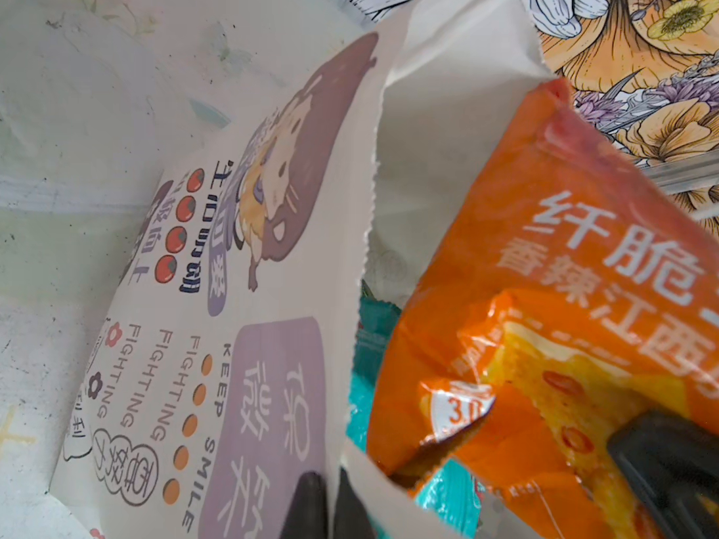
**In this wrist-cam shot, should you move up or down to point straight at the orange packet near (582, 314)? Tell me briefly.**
Up from the camera's view.

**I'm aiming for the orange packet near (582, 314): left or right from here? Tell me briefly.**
Hmm, right.

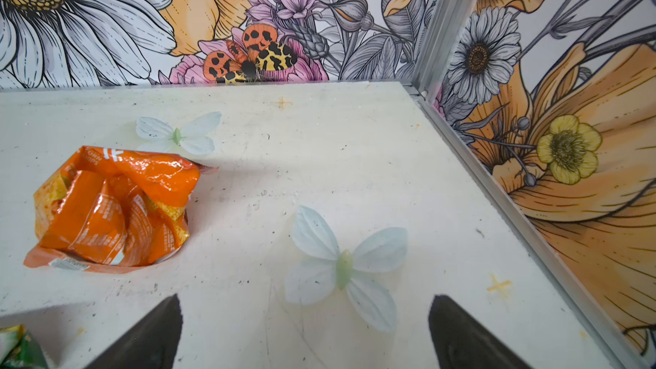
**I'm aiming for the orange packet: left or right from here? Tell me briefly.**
Hmm, left.

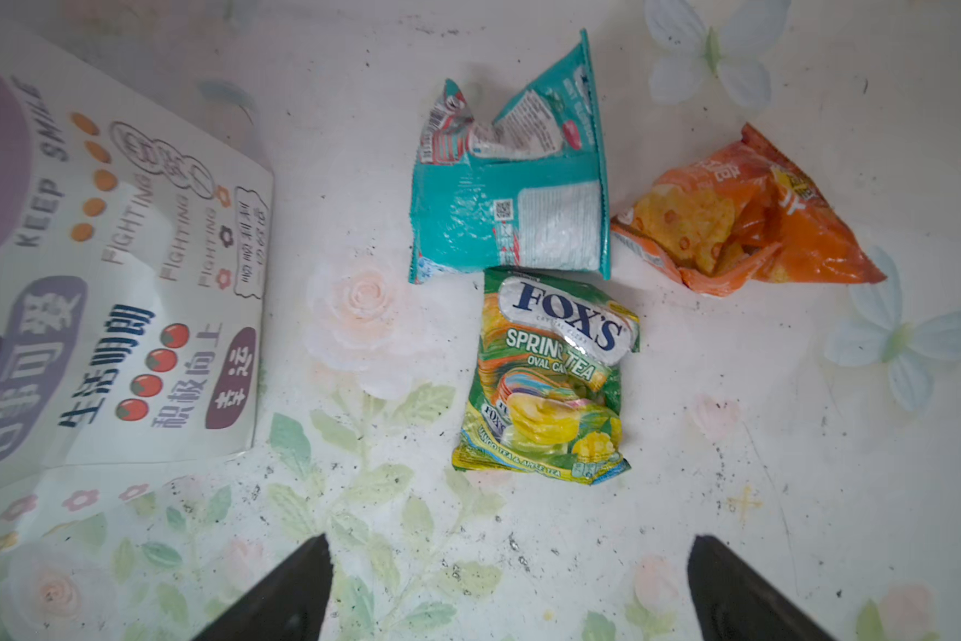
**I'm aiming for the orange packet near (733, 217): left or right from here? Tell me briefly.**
Hmm, right.

